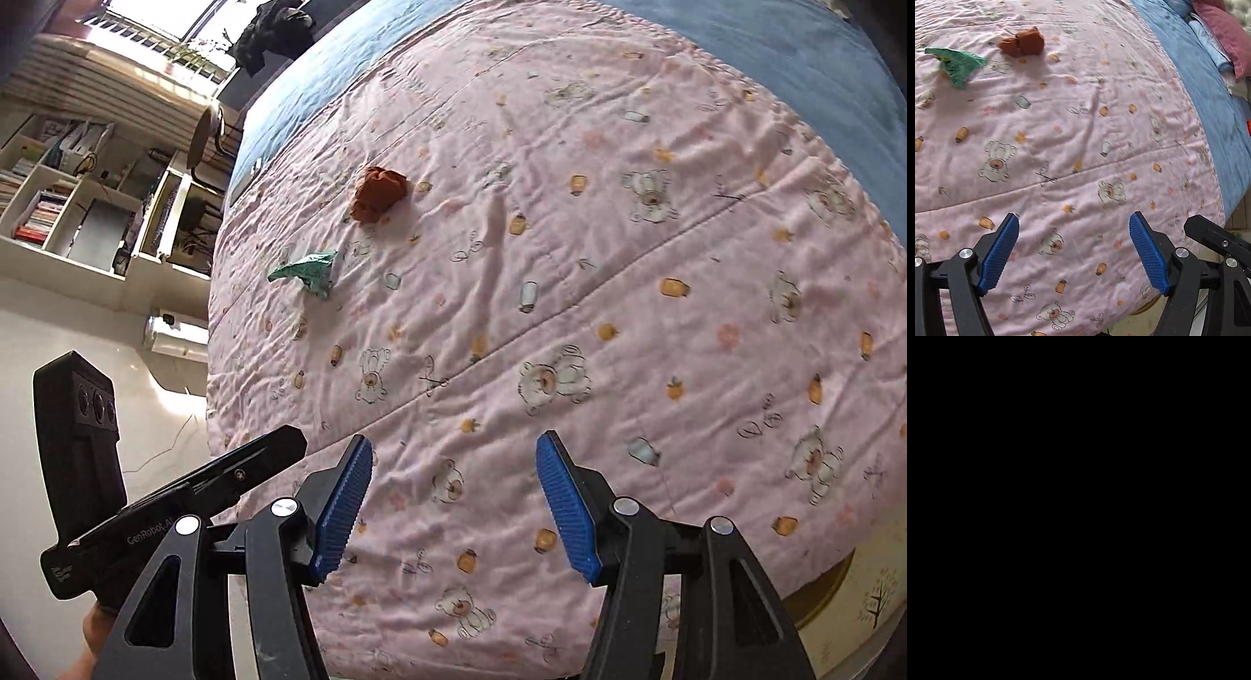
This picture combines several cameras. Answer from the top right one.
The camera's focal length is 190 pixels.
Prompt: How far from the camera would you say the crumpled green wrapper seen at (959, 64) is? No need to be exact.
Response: 20 cm, roughly.

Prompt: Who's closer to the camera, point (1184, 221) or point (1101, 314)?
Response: Point (1101, 314), it seems.

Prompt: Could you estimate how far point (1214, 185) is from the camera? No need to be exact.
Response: Its depth is about 46 cm.

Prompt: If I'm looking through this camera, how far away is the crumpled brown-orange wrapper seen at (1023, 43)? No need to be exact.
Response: 26 cm.

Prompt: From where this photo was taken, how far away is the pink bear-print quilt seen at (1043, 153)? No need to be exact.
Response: Around 27 cm.

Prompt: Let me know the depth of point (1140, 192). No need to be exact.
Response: Its depth is about 33 cm.

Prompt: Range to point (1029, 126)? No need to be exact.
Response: The depth is 27 cm.

